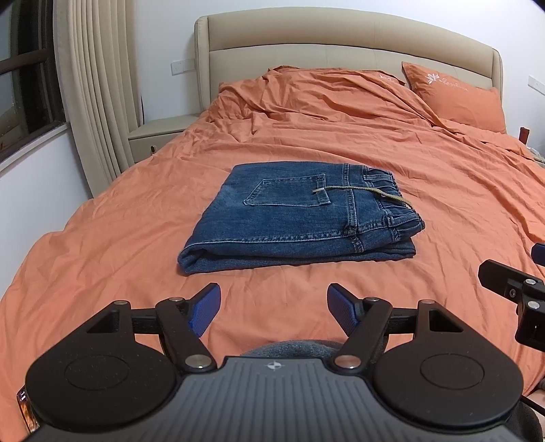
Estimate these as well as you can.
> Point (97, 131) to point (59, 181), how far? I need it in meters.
Straight line: 0.314 meters.
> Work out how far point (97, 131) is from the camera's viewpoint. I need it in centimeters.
That's 95.2 centimeters.
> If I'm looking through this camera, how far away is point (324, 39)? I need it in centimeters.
100.8 centimeters or so.
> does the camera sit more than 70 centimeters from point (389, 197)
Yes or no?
No
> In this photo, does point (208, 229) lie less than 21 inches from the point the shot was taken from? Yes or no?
Yes
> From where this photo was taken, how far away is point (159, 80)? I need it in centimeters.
It's roughly 130.4 centimeters from the lens.
